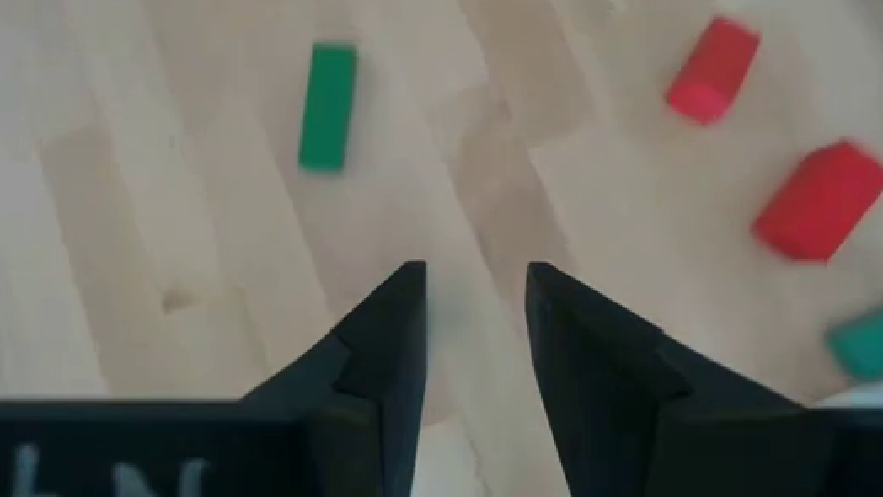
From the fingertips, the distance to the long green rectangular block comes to 23.5 cm.
